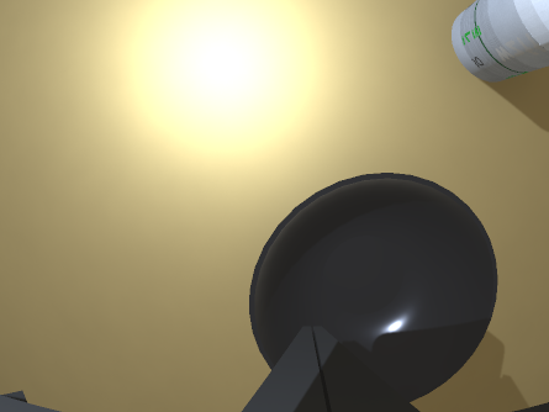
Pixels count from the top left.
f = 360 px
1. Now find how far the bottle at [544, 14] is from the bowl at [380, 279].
197mm
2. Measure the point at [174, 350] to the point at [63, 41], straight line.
265mm
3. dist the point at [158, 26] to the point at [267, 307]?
209mm
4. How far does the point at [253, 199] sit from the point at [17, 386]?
329mm
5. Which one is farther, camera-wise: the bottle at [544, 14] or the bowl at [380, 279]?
the bowl
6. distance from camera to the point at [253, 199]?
241mm
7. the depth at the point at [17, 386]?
278mm
